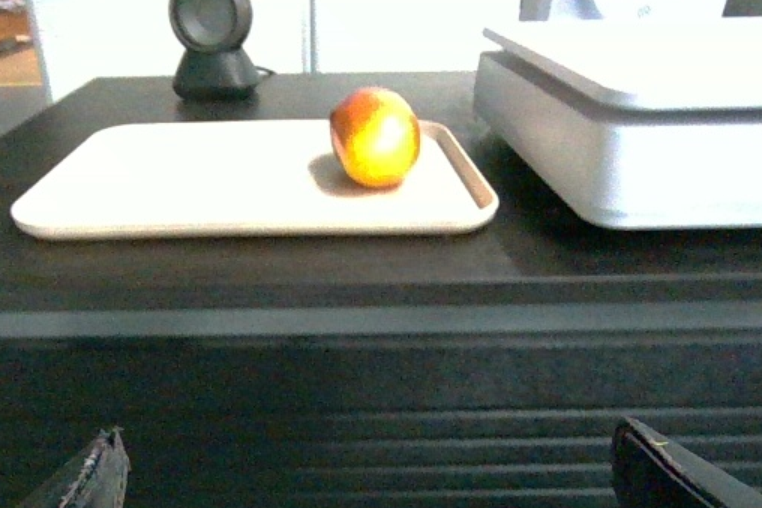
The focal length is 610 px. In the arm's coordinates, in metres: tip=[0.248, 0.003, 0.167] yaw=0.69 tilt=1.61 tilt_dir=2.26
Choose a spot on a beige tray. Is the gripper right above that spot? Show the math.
Beige tray: pixel (255, 182)
Spot straight below the gripper: below the image
Gap right in the image: about -0.048 m
Gap up in the image: about 0.352 m
Image right, in the arm's axes = (cos(yaw), sin(yaw)) = (cos(0.69), sin(0.69)) = (0.771, 0.637)
Image up, in the arm's axes = (-sin(yaw), cos(yaw)) = (-0.637, 0.771)
Move = gap right * image right + gap up * image up = -0.048 * (0.771, 0.637) + 0.352 * (-0.637, 0.771) = (-0.261, 0.241) m
New position = tip + move = (0.248, 0.003) + (-0.261, 0.241) = (-0.013, 0.244) m
Length of the move = sqrt((-0.261)^2 + 0.241^2) = 0.355 m
Lined up (within 0.02 m)? 0.355 >= 0.02, so no
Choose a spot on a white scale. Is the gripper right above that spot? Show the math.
White scale: pixel (645, 119)
Spot straight below the gripper: below the image
Gap right in the image: about 0.160 m
Gap up in the image: about 0.230 m
Image right, in the arm's axes = (cos(yaw), sin(yaw)) = (cos(0.69), sin(0.69)) = (0.771, 0.637)
Image up, in the arm's axes = (-sin(yaw), cos(yaw)) = (-0.637, 0.771)
Move = gap right * image right + gap up * image up = 0.160 * (0.771, 0.637) + 0.230 * (-0.637, 0.771) = (-0.023, 0.279) m
New position = tip + move = (0.248, 0.003) + (-0.023, 0.279) = (0.225, 0.282) m
Length of the move = sqrt((-0.023)^2 + 0.279^2) = 0.280 m
Lined up (within 0.02 m)? 0.280 >= 0.02, so no
